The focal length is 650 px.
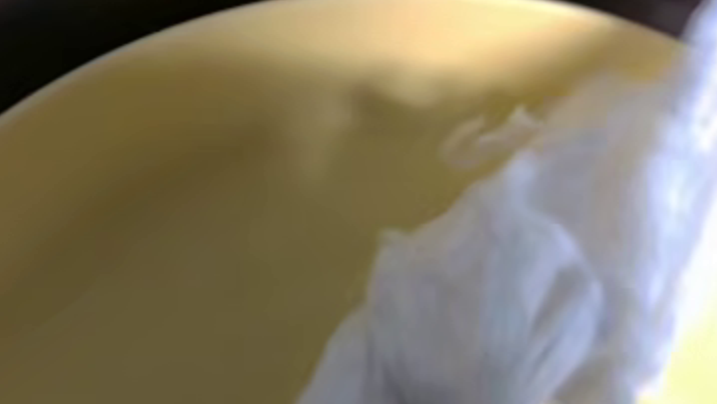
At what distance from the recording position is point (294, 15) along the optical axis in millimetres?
85

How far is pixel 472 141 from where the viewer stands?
0.09 metres

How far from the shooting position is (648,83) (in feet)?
0.27

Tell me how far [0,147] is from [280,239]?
0.04 meters

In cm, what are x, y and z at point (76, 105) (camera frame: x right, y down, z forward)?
(-3.6, -1.2, 8.4)

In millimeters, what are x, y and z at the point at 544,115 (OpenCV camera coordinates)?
(25, -11, 88)

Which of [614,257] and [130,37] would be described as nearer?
[614,257]

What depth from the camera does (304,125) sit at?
96 millimetres

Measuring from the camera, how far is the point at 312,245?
103 millimetres

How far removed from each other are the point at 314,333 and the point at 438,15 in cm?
5.1

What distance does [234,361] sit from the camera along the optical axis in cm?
10.1

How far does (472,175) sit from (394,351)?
28 millimetres

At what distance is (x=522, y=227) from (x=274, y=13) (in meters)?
0.04

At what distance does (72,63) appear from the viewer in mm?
105

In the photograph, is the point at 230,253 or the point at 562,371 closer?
the point at 562,371

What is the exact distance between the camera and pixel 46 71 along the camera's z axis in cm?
10.5

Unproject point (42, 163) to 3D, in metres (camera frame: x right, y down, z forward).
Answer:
(-0.041, -0.005, 0.085)

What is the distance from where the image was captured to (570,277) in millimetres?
81

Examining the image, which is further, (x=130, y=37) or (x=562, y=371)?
(x=130, y=37)

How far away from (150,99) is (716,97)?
0.07m
